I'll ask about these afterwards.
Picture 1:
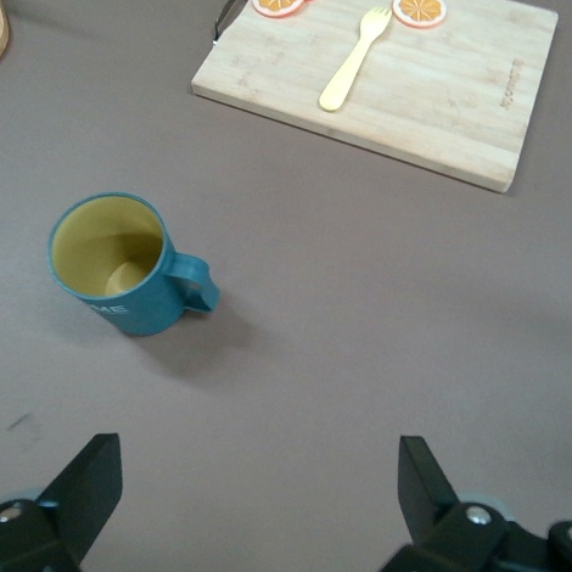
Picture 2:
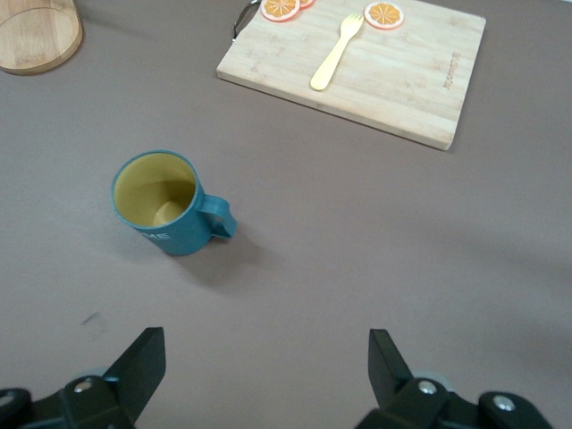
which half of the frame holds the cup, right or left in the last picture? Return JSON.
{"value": "left"}

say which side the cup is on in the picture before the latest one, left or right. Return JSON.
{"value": "left"}

